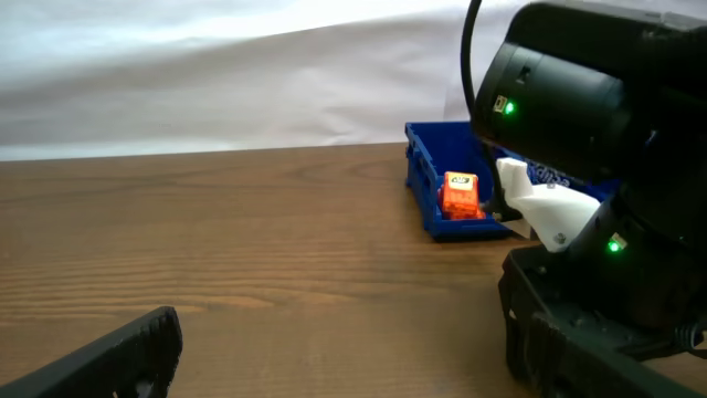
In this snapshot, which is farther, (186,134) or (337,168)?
(186,134)

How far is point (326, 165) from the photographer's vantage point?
55.7 centimetres

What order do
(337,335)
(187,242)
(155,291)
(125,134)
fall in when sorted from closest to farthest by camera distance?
(337,335), (155,291), (187,242), (125,134)

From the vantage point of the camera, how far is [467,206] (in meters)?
0.384

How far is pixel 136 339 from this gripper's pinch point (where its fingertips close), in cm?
5.1

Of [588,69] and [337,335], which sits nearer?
[588,69]

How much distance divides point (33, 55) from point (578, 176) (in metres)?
0.695

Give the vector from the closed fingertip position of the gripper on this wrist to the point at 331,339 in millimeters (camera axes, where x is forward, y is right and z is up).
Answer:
(193, -11, -78)

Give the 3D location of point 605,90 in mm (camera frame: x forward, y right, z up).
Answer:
(135, 99, 42)

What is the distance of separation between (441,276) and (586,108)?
0.236 meters

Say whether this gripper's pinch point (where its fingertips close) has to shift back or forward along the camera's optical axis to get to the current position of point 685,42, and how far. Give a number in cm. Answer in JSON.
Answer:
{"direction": "forward", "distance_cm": 2.2}

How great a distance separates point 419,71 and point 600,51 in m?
0.446

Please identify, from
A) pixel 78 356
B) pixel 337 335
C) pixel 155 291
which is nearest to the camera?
pixel 78 356

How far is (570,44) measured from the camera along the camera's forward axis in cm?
13.9

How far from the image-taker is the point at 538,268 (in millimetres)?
202

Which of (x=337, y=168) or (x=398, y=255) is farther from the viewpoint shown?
(x=337, y=168)

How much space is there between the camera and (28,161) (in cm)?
58.9

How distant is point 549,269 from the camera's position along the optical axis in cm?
20.2

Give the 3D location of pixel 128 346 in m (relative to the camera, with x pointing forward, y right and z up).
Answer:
(0.079, -0.048, -0.032)

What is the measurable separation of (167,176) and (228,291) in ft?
0.930

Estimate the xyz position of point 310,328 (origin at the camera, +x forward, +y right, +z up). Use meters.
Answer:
(0.299, -0.029, -0.108)

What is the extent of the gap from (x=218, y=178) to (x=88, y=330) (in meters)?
0.270

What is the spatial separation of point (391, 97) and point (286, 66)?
171 millimetres

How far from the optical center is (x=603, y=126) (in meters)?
0.135

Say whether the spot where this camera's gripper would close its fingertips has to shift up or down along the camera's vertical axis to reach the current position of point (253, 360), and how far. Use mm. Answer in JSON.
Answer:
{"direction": "down", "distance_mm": 88}

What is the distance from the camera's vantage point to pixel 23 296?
33.4cm

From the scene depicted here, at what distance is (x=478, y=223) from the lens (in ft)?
1.218
